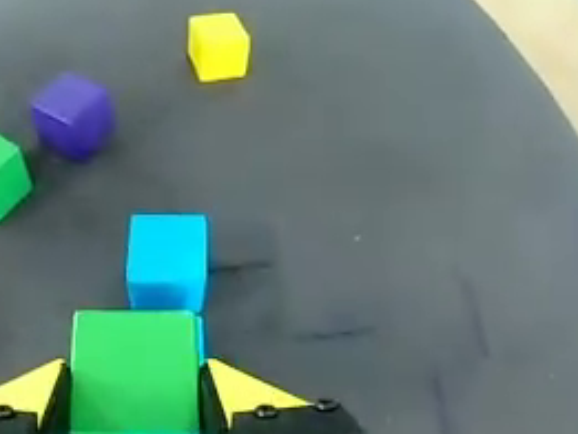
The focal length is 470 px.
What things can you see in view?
I can see green, blue, purple and yellow cubes, a dark surface and parts of my gripper.
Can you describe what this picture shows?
My gripper is holding a block above a dark surface, with several other brightly coloured blocks scattered around.
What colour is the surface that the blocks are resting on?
It is dark grey.
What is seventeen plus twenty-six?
Forty-three
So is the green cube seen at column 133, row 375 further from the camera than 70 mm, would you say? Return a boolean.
true
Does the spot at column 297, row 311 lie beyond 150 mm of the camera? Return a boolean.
true
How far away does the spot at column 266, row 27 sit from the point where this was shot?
The depth of the spot at column 266, row 27 is 326 mm.
